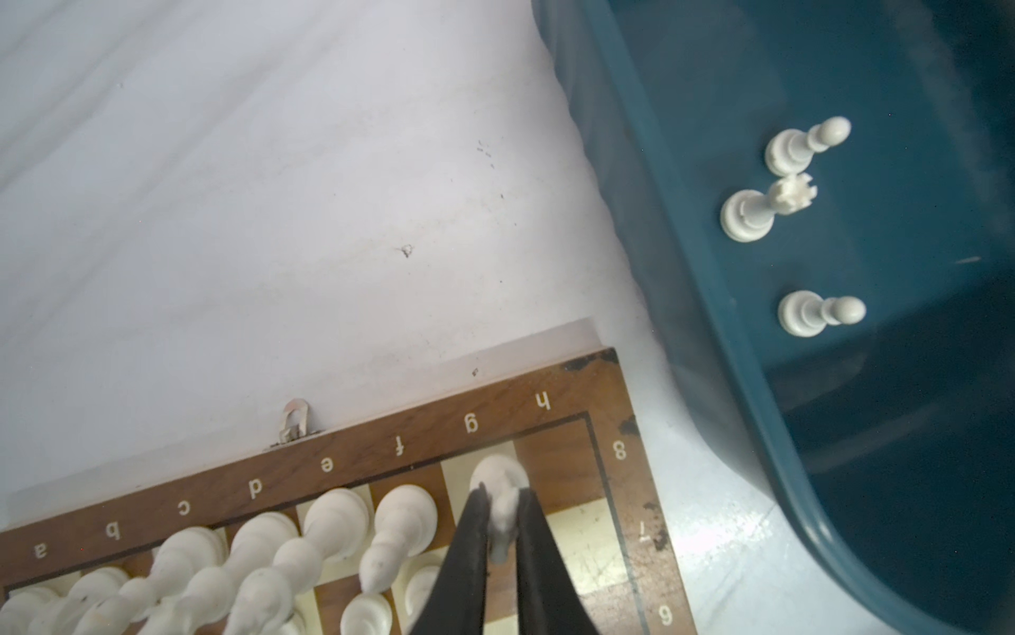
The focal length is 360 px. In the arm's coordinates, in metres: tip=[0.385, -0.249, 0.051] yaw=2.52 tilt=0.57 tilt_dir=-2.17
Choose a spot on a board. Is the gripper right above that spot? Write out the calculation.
Board: at (555, 417)
Spot straight below the gripper: (499, 514)
Offset right in the image ≈ 0.018 m
Offset up in the image ≈ 0.019 m
Image right, in the arm's axes = (cos(yaw), sin(yaw)) = (cos(2.52), sin(2.52)) = (-0.813, 0.582)
Image up, in the arm's axes = (-sin(yaw), cos(yaw)) = (-0.582, -0.813)
Move = offset right × image right + offset up × image up = 0.018 × (-0.813, 0.582) + 0.019 × (-0.582, -0.813) = (-0.026, -0.005) m
Target = tip + move = (0.385, -0.249) + (-0.026, -0.005) = (0.359, -0.254) m
Distance to move = √((-0.026)² + (-0.005)²) = 0.026 m
Lined up (within 0.02 m)? 0.026 ≥ 0.02, so no
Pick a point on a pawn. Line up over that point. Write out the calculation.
Pawn: at (809, 314)
Spot straight below the gripper: (499, 514)
Offset right in the image ≈ 0.110 m
Offset up in the image ≈ 0.051 m
Image right, in the arm's axes = (cos(yaw), sin(yaw)) = (cos(2.52), sin(2.52)) = (-0.813, 0.582)
Image up, in the arm's axes = (-sin(yaw), cos(yaw)) = (-0.582, -0.813)
Move = offset right × image right + offset up × image up = 0.110 × (-0.813, 0.582) + 0.051 × (-0.582, -0.813) = (-0.119, 0.023) m
Target = tip + move = (0.385, -0.249) + (-0.119, 0.023) = (0.266, -0.226) m
Distance to move = √((-0.119)² + 0.023²) = 0.121 m
Lined up already (within 0.02 m)? 0.121 ≥ 0.02, so no
